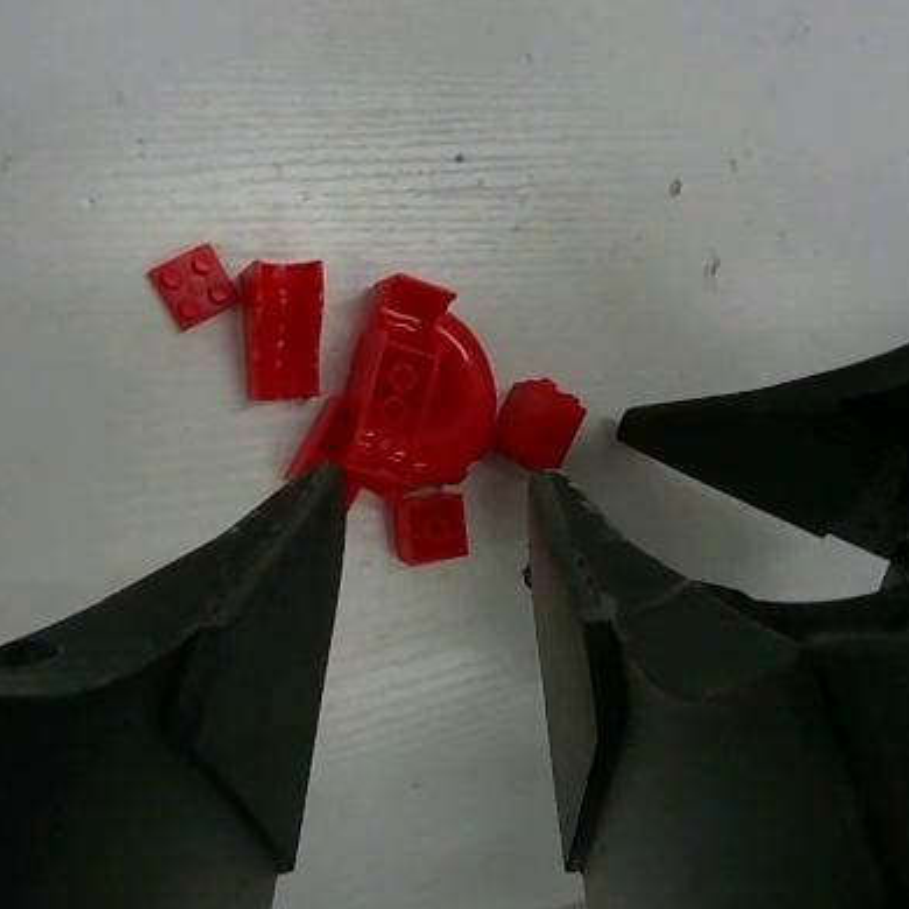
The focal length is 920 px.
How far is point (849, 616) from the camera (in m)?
0.158
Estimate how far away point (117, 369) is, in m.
0.208
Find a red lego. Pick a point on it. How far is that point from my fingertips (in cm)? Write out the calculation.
Where the fingertips would meet: at (447, 483), depth ≈ 14.9 cm
Red lego: at (194, 287), depth ≈ 21.3 cm
Forward = object depth − fingertip depth = 21.3 − 14.9 = 6.4 cm
Right of the fingertips ≈ -6.2 cm
Down from the fingertips ≈ -3.9 cm
Straight-line distance = √(forward² + right² + down²) = √(6.4² + (-6.2)² + (-3.9)²) = 9.7 cm
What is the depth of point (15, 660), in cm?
7.2
